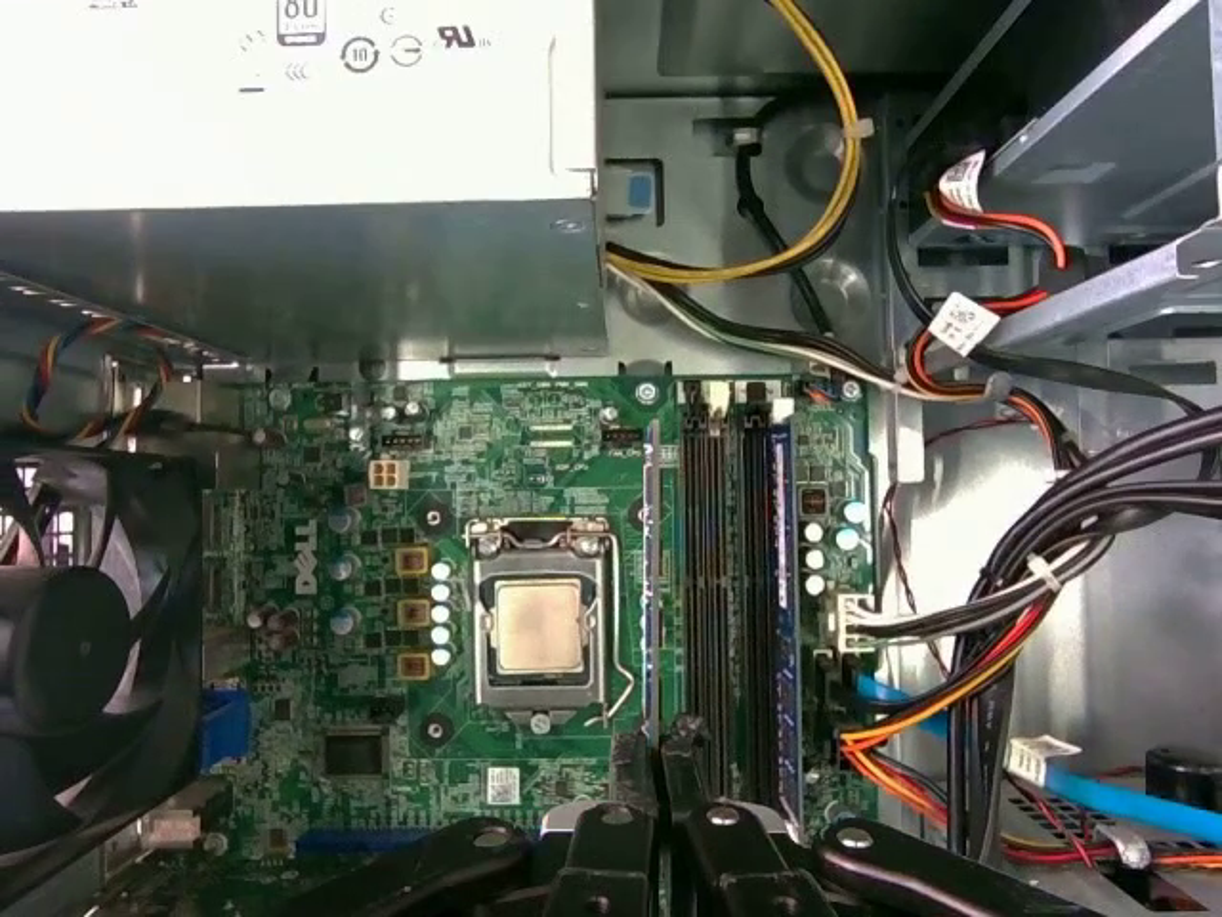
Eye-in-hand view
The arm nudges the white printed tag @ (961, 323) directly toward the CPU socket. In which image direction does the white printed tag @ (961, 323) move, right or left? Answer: left
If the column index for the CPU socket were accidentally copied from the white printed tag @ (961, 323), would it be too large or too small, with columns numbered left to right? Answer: too large
